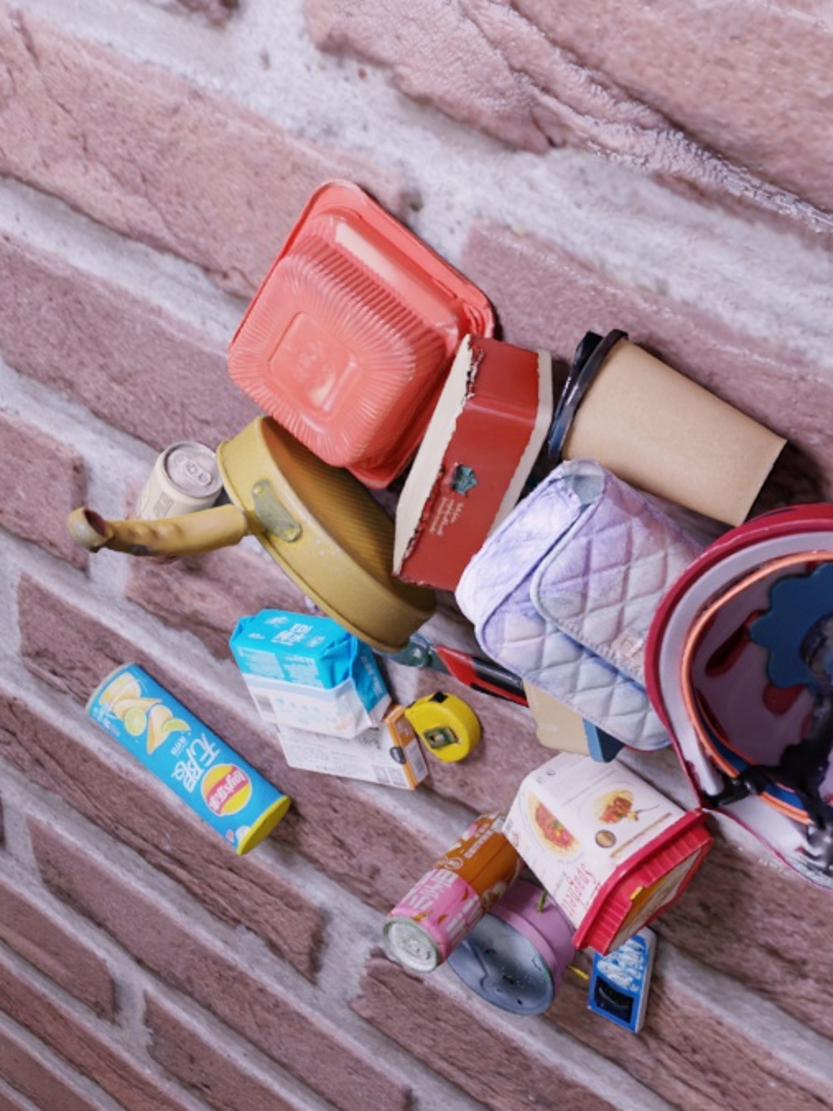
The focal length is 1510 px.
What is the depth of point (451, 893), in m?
1.21
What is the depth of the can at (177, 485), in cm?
128.2
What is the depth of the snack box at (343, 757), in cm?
133.1
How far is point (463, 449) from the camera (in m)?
0.97
